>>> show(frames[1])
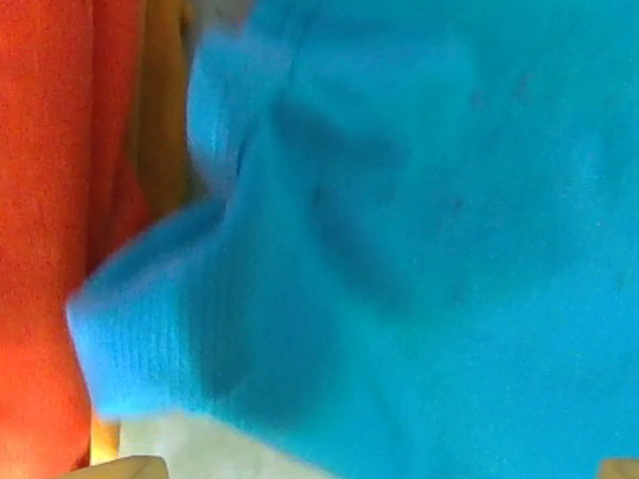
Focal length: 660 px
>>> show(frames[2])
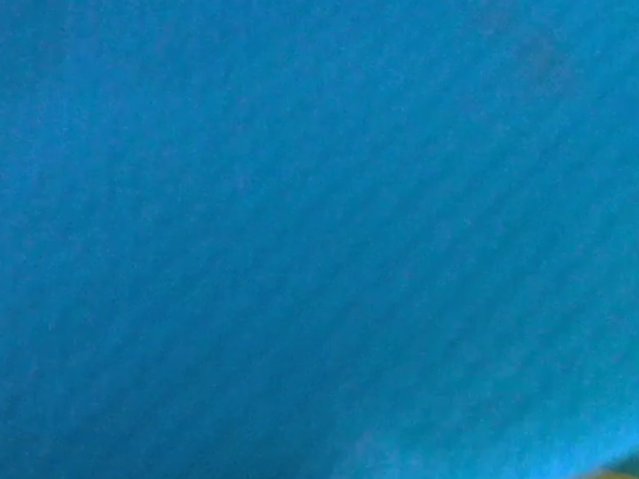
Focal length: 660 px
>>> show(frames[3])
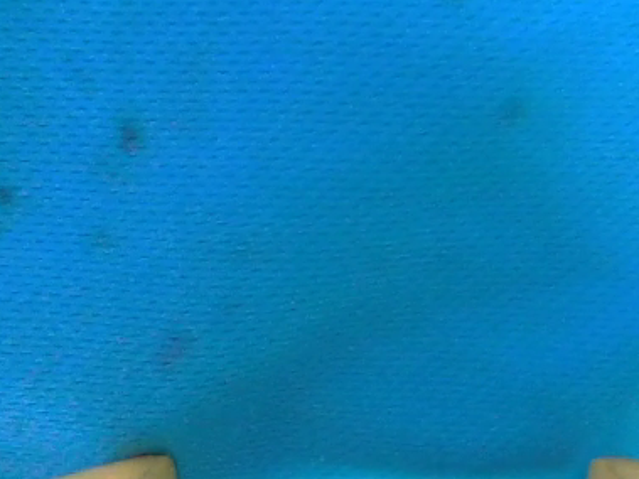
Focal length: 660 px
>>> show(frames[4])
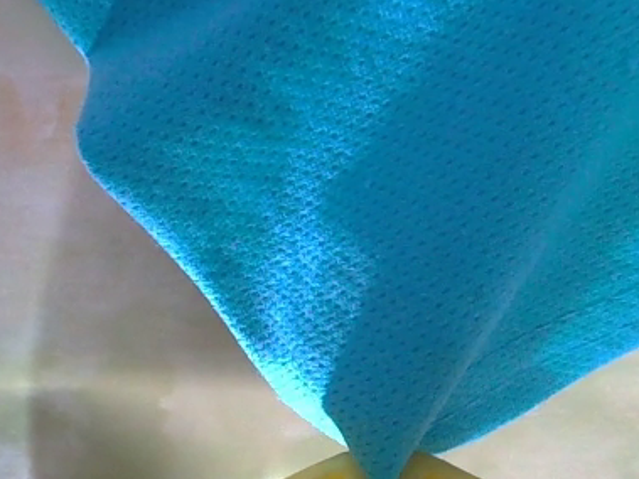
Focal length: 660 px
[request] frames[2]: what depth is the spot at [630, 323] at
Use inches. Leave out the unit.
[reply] 2.4
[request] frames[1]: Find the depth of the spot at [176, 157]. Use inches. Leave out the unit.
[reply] 6.7
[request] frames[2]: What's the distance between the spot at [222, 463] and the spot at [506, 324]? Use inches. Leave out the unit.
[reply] 1.2
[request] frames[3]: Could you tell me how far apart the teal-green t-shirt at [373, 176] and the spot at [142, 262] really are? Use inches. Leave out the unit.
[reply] 1.2
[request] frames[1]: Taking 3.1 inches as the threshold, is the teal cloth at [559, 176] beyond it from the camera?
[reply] yes
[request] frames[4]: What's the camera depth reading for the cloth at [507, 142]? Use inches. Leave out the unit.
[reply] 3.4
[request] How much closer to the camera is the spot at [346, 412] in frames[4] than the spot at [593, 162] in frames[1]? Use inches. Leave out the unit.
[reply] 3.8
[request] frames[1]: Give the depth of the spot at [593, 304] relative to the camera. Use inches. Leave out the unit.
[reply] 7.5
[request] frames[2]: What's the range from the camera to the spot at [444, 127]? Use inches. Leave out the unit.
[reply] 2.6
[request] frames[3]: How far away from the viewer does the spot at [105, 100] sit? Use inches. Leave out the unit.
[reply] 3.2
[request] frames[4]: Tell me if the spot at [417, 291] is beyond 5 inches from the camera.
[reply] no
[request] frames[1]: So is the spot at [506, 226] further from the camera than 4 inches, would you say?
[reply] yes
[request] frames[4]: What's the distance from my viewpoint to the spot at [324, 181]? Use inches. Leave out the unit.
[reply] 3.6
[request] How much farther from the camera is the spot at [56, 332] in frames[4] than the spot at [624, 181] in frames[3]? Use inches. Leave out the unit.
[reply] 1.4
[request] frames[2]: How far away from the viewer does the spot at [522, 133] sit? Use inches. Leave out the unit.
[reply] 2.5
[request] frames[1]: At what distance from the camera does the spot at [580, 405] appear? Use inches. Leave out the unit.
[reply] 7.5
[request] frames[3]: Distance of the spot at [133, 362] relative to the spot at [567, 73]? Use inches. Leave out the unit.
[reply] 2.6
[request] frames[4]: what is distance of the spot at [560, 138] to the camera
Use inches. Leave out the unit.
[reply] 3.4
